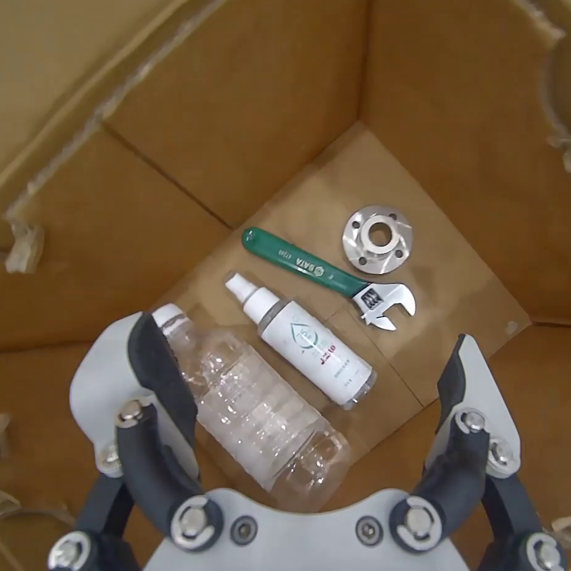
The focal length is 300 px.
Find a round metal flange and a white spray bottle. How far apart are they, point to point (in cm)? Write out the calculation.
Round metal flange: pixel (377, 237), depth ~ 24.6 cm
White spray bottle: pixel (331, 368), depth ~ 22.1 cm
Offset in the image plane ~ 11.3 cm
Depth offset = 24.6 - 22.1 = 2.5 cm
Distance = sqrt(offset in the image plane**2 + depth offset**2) = sqrt(11.3**2 + 2.5**2) = 11.6 cm
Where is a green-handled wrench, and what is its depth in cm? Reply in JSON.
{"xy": [321, 278], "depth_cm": 24.4}
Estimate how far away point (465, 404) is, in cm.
9.1
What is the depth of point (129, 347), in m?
0.090
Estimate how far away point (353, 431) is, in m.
0.254
